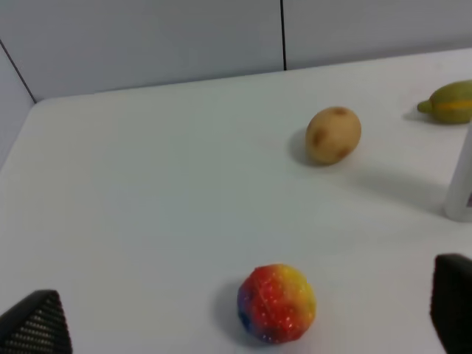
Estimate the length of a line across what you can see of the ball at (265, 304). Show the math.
Real size ≈ 6.8 cm
Endpoints: (238, 308), (315, 299)
Size in the image = √((315 - 238)² + (308 - 299)²) = 78 px
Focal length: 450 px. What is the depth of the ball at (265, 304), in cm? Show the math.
Depth = focal length × real size / size in the image = 450 × 6.8 / 78 = 39.2 cm
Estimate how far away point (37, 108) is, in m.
0.722
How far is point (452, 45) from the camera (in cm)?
69.6
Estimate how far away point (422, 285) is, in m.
0.421
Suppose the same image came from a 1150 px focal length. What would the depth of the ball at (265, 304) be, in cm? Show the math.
Depth = focal length × real size / size in the image = 1150 × 6.8 / 78 = 100.3 cm
